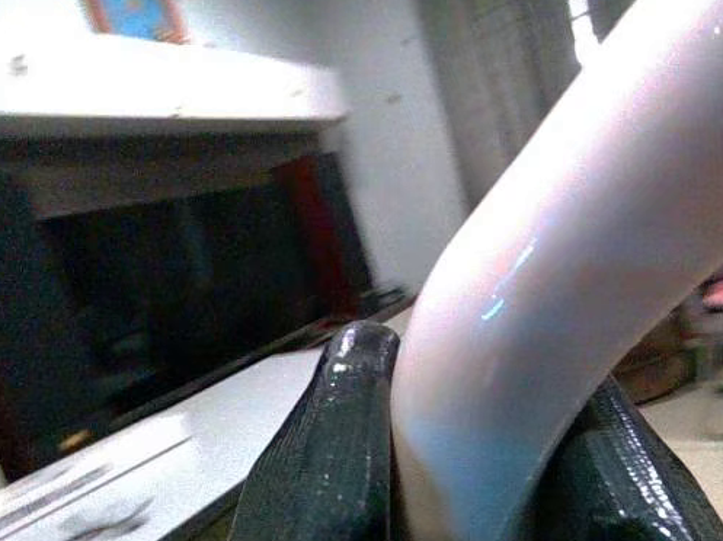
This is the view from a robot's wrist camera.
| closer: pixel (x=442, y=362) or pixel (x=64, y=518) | pixel (x=442, y=362) |
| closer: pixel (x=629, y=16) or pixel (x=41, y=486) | pixel (x=629, y=16) |
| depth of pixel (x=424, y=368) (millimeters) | 64 |
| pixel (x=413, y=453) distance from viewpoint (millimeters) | 64 |
